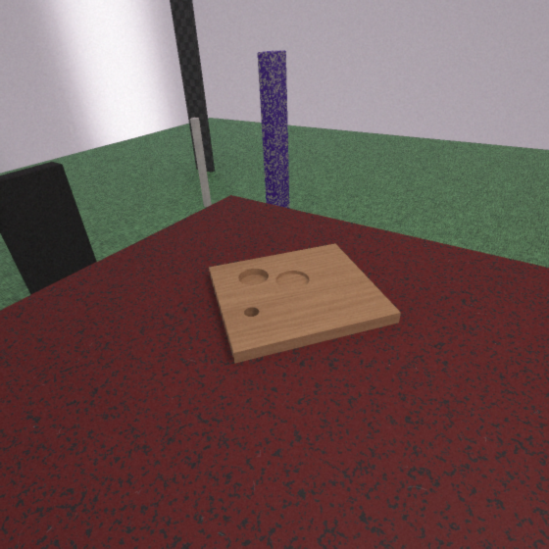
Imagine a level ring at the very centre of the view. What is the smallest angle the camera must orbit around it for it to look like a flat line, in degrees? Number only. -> 33
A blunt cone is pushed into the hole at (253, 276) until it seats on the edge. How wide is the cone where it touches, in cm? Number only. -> 3
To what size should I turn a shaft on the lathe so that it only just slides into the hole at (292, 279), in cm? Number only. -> 3
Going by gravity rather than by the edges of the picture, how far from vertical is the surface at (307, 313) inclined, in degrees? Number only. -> 90
